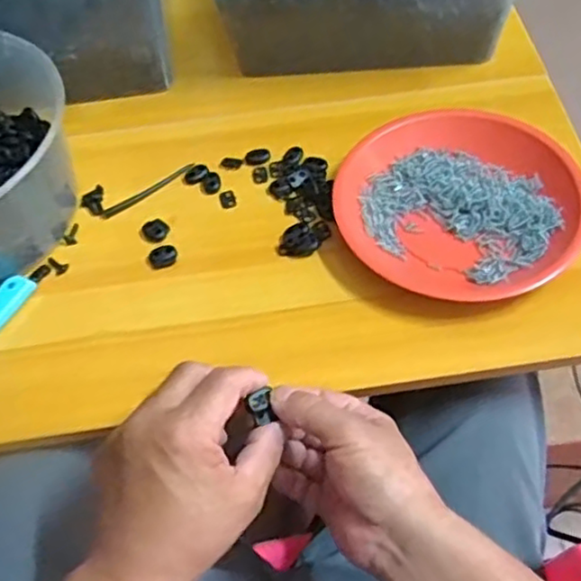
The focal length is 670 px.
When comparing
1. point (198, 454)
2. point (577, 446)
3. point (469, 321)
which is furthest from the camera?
point (577, 446)

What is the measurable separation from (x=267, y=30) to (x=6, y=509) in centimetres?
45.4

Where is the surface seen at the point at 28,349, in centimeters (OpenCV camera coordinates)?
(-19.2, 4.4, 51.2)

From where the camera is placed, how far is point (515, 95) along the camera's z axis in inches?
24.90

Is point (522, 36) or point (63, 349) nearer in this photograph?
point (63, 349)

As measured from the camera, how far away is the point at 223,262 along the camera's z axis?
54.6cm

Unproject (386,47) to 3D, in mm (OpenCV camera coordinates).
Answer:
(92, -228, 641)

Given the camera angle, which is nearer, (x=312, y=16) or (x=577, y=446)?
(x=312, y=16)

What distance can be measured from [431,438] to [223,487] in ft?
0.67

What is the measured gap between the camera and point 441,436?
0.50 metres

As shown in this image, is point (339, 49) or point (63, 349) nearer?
point (63, 349)

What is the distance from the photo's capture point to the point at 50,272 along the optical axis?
1.816 feet

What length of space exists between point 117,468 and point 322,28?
0.44 metres

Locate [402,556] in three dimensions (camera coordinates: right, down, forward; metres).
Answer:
(0.061, 0.144, 0.355)

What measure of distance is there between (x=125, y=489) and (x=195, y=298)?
201 millimetres

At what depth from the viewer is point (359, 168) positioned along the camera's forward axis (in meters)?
0.56

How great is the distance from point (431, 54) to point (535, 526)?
0.43 metres

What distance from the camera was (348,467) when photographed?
36.9cm

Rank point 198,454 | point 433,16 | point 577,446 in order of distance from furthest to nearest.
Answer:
point 577,446 → point 433,16 → point 198,454

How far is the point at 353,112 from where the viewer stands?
2.259 feet

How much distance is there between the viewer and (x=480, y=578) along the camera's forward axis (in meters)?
0.34

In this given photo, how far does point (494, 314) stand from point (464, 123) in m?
0.19

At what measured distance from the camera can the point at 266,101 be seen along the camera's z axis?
684mm
